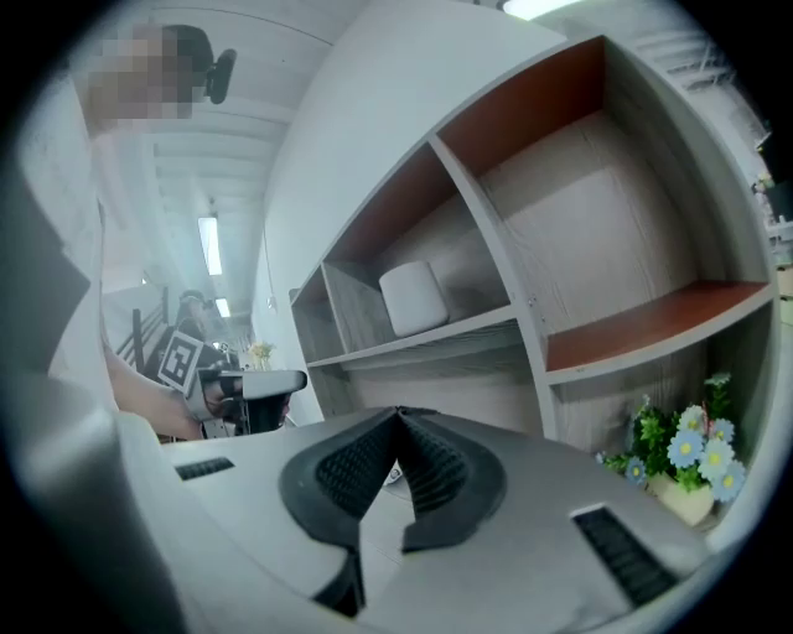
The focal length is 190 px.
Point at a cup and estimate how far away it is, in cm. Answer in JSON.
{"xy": [413, 295], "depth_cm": 25.2}
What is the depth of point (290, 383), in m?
0.176
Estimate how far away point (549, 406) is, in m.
0.132
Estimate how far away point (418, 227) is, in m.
0.354
